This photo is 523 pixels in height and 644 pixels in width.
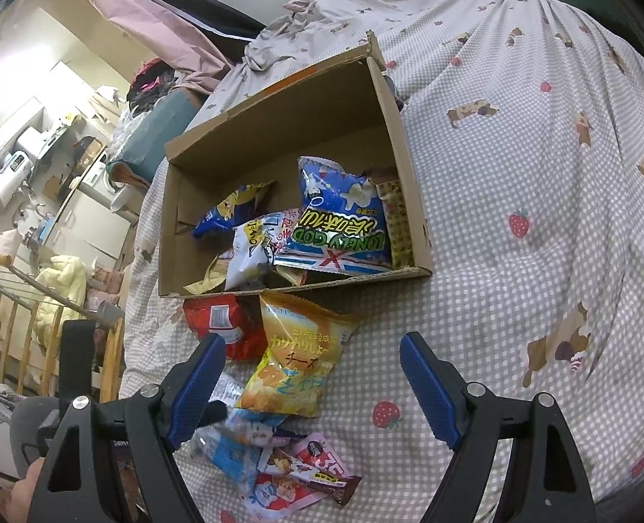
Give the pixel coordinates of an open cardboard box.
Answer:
[393, 120]

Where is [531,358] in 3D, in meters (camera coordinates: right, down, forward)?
(0.152, 0.069, 0.140)

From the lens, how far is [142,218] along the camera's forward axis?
1.606 ft

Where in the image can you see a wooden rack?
(15, 324)

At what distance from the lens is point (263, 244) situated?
247mm

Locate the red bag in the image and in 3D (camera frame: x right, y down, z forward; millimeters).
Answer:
[223, 324], at (-84, 54, 214)

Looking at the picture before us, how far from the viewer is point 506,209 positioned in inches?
8.07

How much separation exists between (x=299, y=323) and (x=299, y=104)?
0.204 meters

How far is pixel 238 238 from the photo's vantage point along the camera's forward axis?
0.258m

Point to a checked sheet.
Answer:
(541, 237)

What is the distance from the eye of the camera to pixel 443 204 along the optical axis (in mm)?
242

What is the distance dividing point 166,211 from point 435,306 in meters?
0.314

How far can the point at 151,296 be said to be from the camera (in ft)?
1.394

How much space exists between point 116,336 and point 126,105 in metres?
1.215

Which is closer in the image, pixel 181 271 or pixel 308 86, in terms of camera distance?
pixel 308 86

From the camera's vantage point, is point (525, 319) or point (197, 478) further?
point (197, 478)

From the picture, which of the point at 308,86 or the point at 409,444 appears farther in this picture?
the point at 308,86

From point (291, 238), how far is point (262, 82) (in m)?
0.811

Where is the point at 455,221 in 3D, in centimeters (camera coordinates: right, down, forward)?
(12.6, -3.8, 22.9)

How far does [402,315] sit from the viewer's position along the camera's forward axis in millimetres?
212

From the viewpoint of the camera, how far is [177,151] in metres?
0.312
